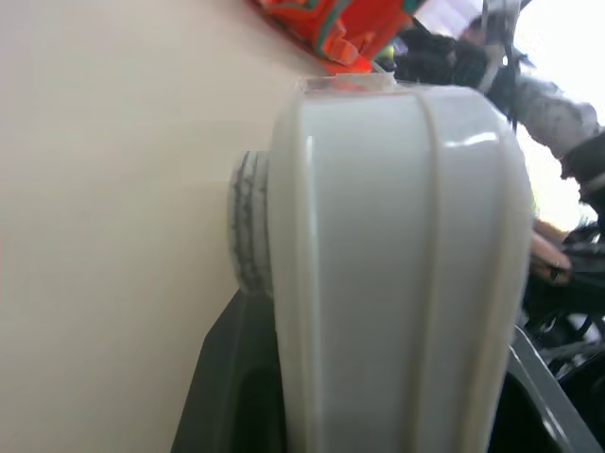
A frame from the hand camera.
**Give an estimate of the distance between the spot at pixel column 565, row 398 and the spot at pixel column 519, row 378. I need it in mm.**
7 millimetres.

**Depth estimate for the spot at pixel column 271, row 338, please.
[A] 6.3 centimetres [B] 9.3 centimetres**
[A] 6.3 centimetres

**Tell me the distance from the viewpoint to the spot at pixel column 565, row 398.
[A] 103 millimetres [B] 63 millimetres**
[B] 63 millimetres

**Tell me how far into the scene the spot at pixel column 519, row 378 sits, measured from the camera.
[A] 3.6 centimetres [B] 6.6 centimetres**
[B] 6.6 centimetres

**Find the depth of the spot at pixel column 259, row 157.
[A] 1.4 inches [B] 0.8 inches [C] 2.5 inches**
[C] 2.5 inches

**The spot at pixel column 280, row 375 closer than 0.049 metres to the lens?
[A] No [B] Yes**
[A] No

